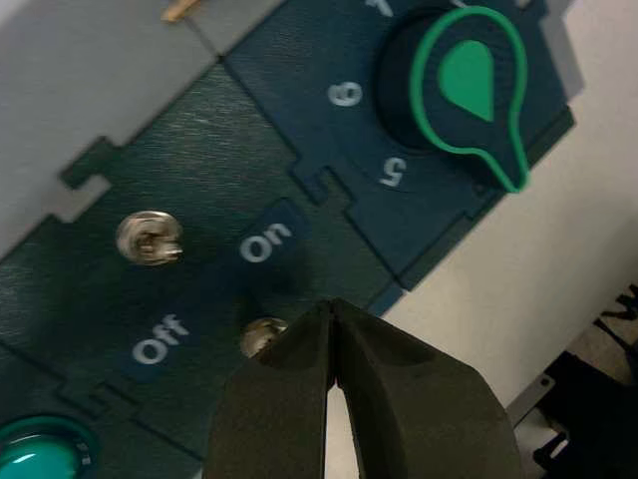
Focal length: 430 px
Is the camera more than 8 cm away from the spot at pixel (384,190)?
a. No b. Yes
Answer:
b
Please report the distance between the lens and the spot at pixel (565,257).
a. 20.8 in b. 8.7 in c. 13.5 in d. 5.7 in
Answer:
c
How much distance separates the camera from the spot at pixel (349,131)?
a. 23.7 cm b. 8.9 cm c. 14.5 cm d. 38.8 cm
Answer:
c
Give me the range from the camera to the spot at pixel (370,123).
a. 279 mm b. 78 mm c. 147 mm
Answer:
c
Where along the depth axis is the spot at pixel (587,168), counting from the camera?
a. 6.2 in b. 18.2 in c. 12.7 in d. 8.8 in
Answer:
c
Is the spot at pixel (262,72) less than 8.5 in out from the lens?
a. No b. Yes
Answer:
b
